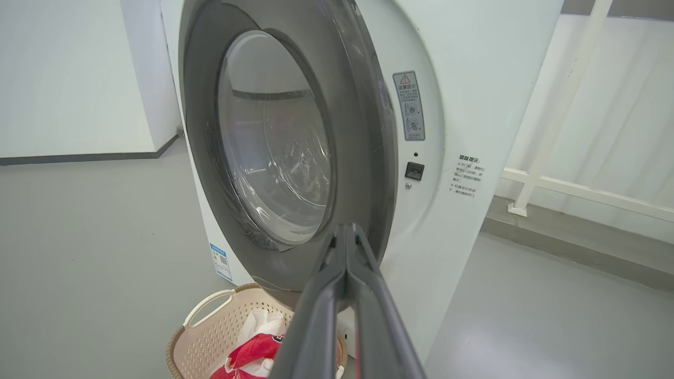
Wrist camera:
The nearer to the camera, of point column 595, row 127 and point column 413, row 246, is point column 413, row 246.
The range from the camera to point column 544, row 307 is 83.1 cm.
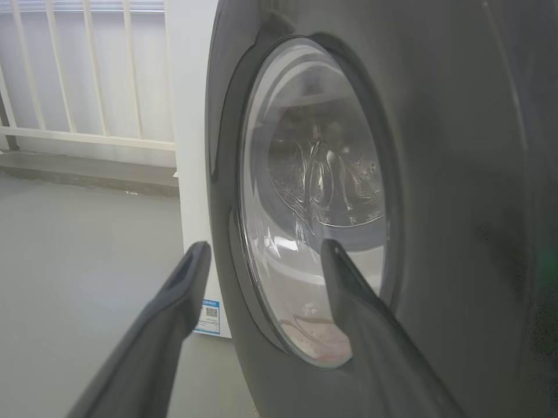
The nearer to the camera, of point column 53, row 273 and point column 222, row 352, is point column 222, row 352.
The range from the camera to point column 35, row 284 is 79.6 cm.
